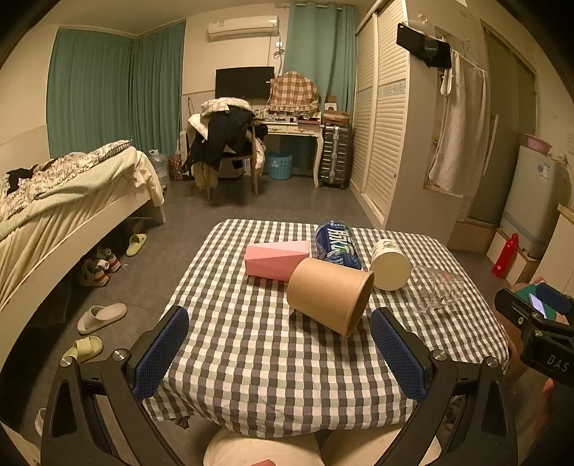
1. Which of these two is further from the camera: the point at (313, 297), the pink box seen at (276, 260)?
The pink box seen at (276, 260) is farther.
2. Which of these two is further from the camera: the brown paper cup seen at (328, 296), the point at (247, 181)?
The point at (247, 181) is farther.
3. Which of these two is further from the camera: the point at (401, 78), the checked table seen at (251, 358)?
The point at (401, 78) is farther.
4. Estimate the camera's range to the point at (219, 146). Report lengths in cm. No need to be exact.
Approximately 148 centimeters.
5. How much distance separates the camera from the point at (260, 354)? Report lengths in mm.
Depth: 234 millimeters.
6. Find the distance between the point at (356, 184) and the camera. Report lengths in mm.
2191 millimeters from the camera.
